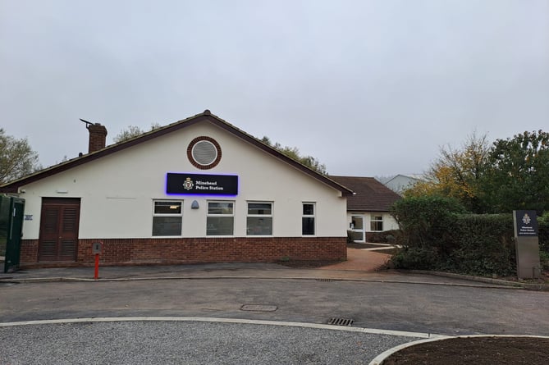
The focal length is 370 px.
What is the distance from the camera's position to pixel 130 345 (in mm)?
5152

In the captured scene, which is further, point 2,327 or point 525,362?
point 2,327

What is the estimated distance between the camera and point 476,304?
824cm

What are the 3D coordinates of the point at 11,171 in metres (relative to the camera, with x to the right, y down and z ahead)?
(-20.70, -0.84, 28.92)

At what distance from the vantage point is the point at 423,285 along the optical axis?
35.5ft

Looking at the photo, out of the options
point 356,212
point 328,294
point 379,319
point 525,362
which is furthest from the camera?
point 356,212

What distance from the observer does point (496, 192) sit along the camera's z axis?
19547mm

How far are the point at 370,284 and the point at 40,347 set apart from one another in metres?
8.40

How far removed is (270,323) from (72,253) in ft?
34.3

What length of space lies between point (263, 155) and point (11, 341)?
11.8 meters

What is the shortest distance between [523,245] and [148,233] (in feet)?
42.6

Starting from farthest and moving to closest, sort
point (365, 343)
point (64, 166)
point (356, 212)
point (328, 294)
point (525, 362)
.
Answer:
point (356, 212) > point (64, 166) > point (328, 294) > point (365, 343) > point (525, 362)

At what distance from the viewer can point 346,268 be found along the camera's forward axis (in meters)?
14.1

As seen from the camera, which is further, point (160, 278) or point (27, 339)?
point (160, 278)

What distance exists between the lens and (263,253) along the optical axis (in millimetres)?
15539

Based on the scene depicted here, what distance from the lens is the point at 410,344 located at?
4980 mm

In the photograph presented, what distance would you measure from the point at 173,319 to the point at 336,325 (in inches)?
112

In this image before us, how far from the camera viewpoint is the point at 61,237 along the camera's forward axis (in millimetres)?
13578

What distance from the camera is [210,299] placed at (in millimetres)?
8453

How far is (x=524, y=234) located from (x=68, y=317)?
12621 mm

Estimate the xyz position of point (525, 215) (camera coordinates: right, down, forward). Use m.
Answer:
(7.89, 1.03, 11.57)

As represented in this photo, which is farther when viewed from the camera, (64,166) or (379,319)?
(64,166)

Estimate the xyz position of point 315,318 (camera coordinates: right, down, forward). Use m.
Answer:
(0.76, 2.51, 6.79)
